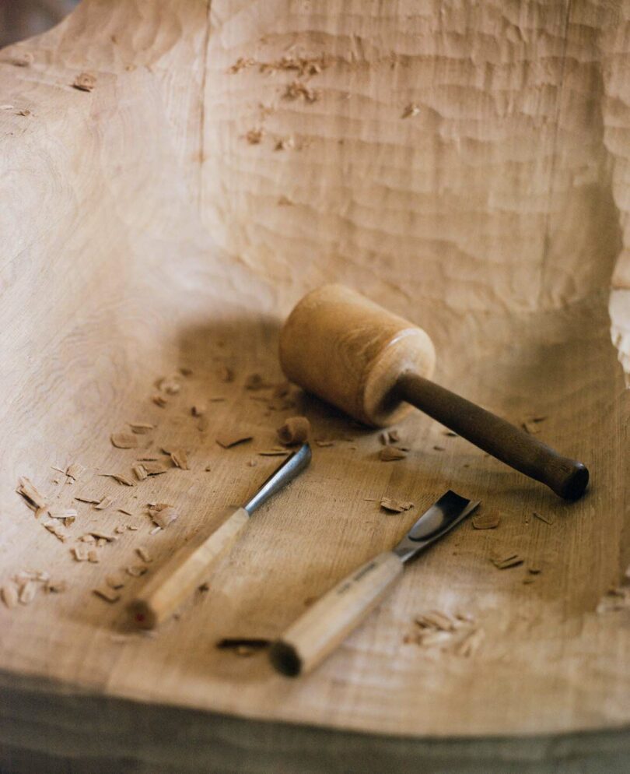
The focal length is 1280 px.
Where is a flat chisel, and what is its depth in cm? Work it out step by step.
Pixel: (361, 592)
Opposite edges: (277, 670), (465, 498)
Span in pixels = √((465 - 277)² + (670 - 498)²) = 255 px
Real span ≈ 17.3 cm
Depth = focal length × real span / span in pixels = 1280 × 17.3 / 255 = 86.8 cm
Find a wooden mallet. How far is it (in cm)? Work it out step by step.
Pixel: (399, 381)
Opposite edges: (289, 315), (586, 486)
Span in pixels = √((586 - 289)² + (486 - 315)²) = 343 px
Real span ≈ 29.3 cm
Depth = focal length × real span / span in pixels = 1280 × 29.3 / 343 = 109.3 cm
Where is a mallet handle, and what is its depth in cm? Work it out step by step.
Pixel: (495, 437)
Opposite edges: (399, 379), (586, 488)
Span in pixels = √((586 - 399)² + (488 - 379)²) = 216 px
Real span ≈ 17.4 cm
Depth = focal length × real span / span in pixels = 1280 × 17.4 / 216 = 103.1 cm
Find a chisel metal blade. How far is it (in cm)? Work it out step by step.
Pixel: (435, 524)
Opposite edges: (397, 555), (465, 498)
Span in pixels = √((465 - 397)² + (555 - 498)²) = 89 px
Real span ≈ 6.8 cm
Depth = focal length × real span / span in pixels = 1280 × 6.8 / 89 = 97.8 cm
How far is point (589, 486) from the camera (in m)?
1.009
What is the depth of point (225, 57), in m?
1.246
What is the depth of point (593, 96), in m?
1.170
